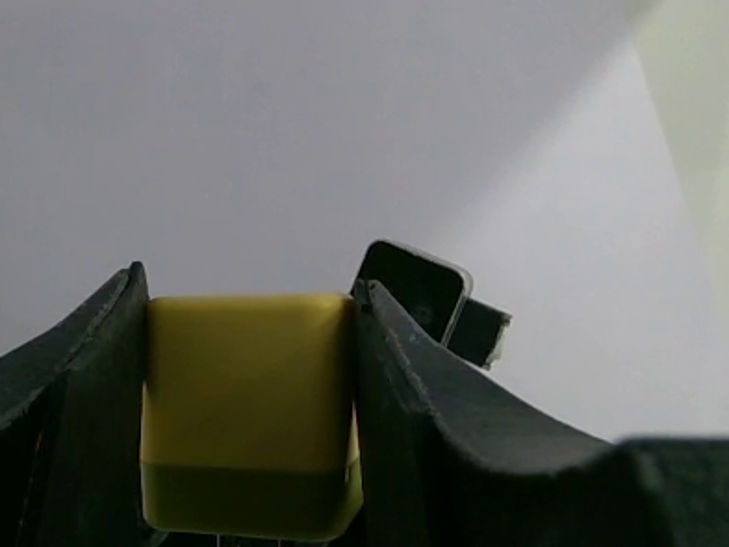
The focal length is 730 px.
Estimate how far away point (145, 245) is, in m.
0.81
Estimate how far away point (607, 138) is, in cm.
84.1
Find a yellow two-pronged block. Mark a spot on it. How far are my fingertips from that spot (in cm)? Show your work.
Where the fingertips would meet: at (255, 291), depth: about 14.9 cm
Yellow two-pronged block: at (247, 455), depth: about 13.4 cm
Ahead = object depth - fingertip depth = 13.4 - 14.9 = -1.5 cm
Right of the fingertips: about -0.1 cm
Down from the fingertips: about 2.9 cm
Straight-line distance = sqrt(ahead^2 + right^2 + down^2) = sqrt((-1.5)^2 + (-0.1)^2 + 2.9^2) = 3.3 cm
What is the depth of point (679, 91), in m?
0.96
